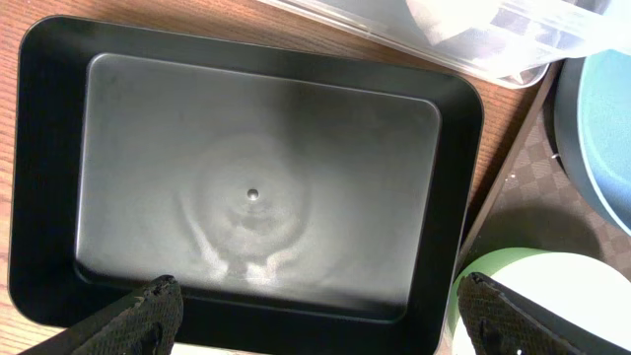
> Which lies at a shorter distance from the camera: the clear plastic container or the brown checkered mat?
The clear plastic container
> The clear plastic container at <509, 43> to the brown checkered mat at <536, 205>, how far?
About 12.1 centimeters
